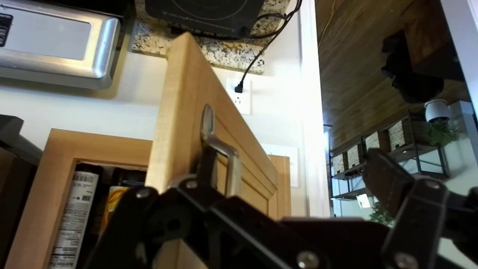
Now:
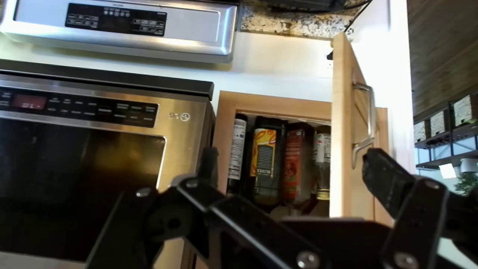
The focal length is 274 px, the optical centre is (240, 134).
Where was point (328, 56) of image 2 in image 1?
[236, 89]
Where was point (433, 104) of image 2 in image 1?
[348, 139]
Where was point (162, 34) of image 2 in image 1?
[2, 44]
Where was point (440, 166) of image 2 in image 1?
[357, 197]
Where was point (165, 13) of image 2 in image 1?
[10, 16]
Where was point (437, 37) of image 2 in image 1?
[348, 78]
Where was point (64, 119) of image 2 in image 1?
out of view
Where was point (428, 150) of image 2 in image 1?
[347, 181]
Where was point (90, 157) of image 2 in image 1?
out of view
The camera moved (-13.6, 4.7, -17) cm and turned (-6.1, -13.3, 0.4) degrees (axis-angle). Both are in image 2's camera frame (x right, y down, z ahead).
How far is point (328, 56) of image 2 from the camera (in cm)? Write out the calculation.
Match in image 1: (236, 89)
Lens distortion: small
With the camera's turn undone = (236, 89) rotated by (6.1, 13.3, -0.4) degrees = (301, 57)
Shift in x = 301 - 328 = -27 px
Pixels from centre = 301 - 240 = 61 px
Depth = (focal length × move right - pixels from centre × move ahead) / shift = (274 × (-13.6) - 61 × (-17)) / (-27) = (-3726.4 - (-1037)) / (-27) = -2689.4 / (-27) = 99.6 cm
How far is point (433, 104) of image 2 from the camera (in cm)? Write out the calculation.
Match in image 1: (348, 139)
Lens distortion: small
With the camera's turn undone = (348, 139) rotated by (6.1, 13.3, -0.4) degrees = (431, 107)
Shift in y = 107 - 104 = 3 px, too small to triangulate
Depth ≈ 379.4 cm
